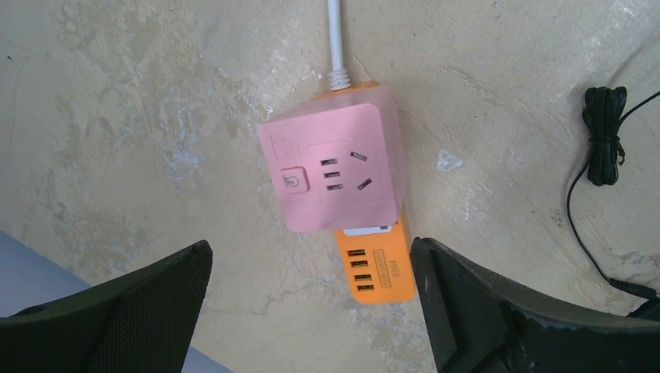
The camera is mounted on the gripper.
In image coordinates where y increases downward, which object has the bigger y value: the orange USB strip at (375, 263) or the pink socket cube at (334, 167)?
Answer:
The orange USB strip.
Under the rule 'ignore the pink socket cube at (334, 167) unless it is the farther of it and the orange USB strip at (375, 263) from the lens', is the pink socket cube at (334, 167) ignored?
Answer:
Yes.
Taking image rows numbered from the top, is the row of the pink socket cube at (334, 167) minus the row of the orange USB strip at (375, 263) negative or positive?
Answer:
Negative.
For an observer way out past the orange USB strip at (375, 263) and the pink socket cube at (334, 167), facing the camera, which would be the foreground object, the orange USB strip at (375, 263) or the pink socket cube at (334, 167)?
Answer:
The orange USB strip.
